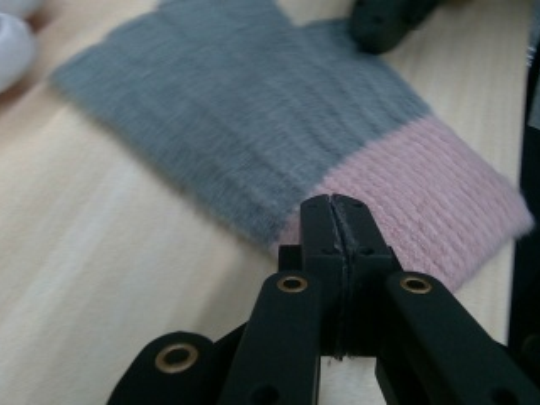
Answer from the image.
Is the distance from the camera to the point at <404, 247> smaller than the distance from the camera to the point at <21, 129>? yes
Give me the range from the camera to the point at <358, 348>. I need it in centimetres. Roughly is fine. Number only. 8
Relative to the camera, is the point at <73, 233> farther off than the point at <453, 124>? no
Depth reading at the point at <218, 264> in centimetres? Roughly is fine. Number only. 12
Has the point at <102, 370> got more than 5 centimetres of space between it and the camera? yes
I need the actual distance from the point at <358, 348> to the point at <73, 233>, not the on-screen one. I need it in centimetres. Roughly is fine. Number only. 9
